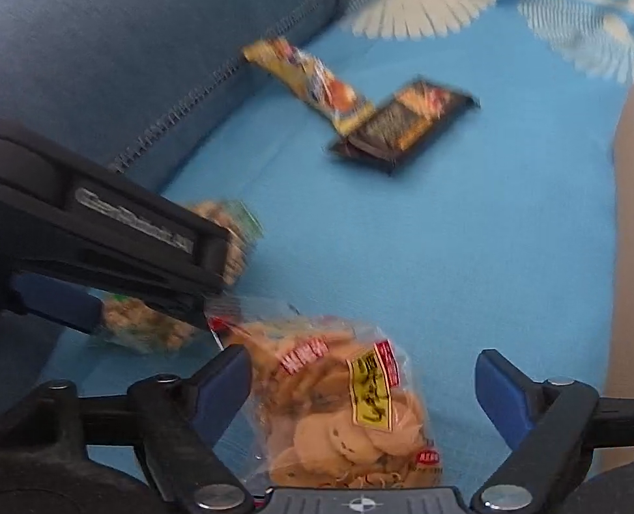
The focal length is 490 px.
Input: What depth does the camera see point [535, 250] at?
Output: roughly 0.249 m
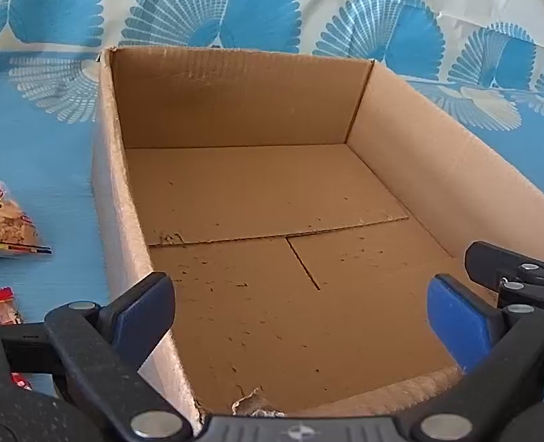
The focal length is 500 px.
Input: What depth does the camera see point [202, 77] at?
Output: roughly 0.427 m
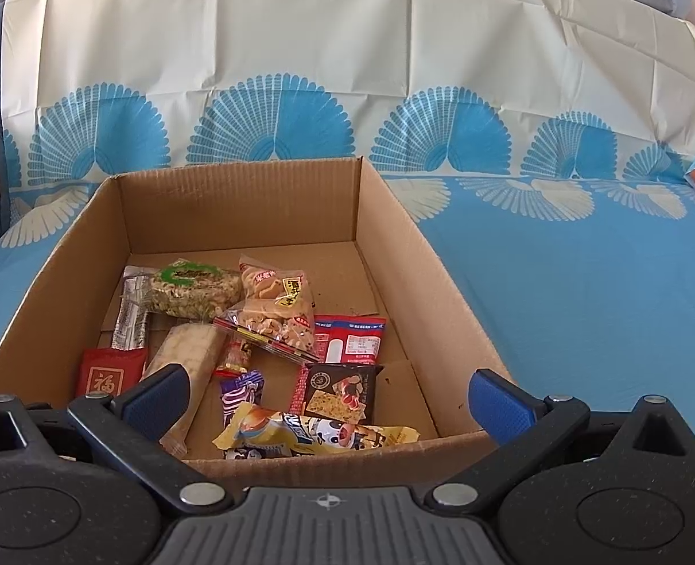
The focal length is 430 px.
Input: What depth does the camera see point [606, 301] at?
Output: roughly 0.449 m
